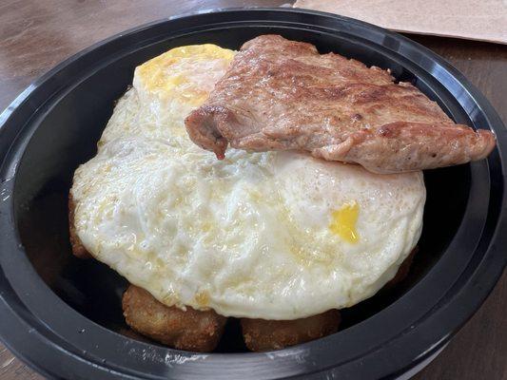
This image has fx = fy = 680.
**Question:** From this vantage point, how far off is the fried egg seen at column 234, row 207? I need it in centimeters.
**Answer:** 24.4 centimeters.

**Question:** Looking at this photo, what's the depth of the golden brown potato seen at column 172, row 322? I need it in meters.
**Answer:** 0.248 meters.

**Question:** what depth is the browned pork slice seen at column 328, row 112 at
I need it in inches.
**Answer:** 9.6 inches.

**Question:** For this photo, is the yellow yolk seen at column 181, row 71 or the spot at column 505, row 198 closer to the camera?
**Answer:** The spot at column 505, row 198.

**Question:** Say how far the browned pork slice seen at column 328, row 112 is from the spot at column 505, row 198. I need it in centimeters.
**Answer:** 6.9 centimeters.

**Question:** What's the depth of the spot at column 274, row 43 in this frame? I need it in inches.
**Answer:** 11.6 inches.

